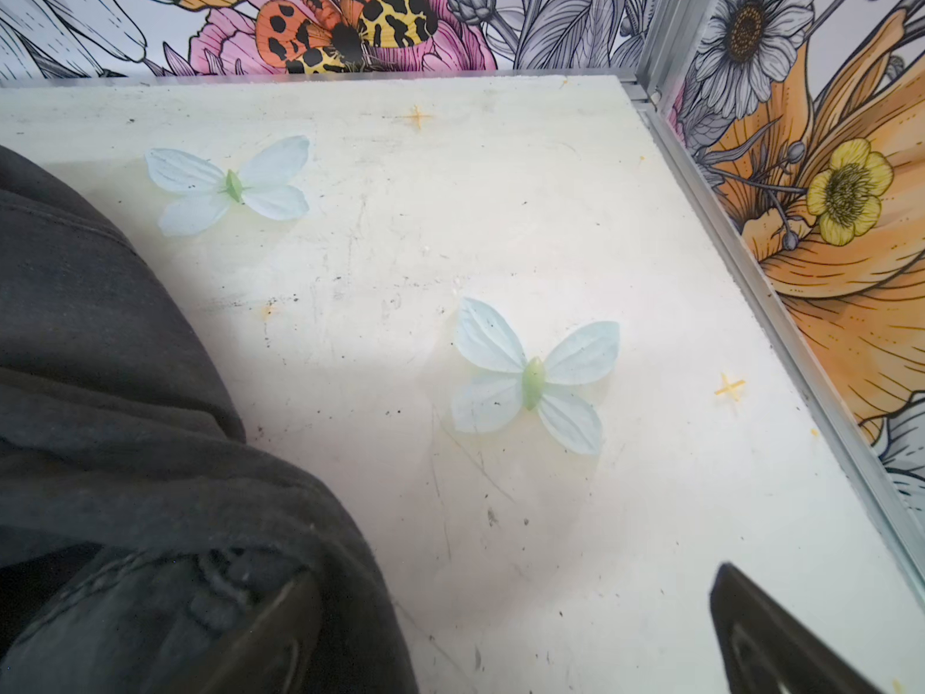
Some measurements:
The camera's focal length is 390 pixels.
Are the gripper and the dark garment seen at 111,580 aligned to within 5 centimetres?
no
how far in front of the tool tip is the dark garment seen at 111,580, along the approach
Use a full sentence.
Measured along the approach axis, the fingertips are short of the dark garment seen at 111,580 by 1.0 centimetres.
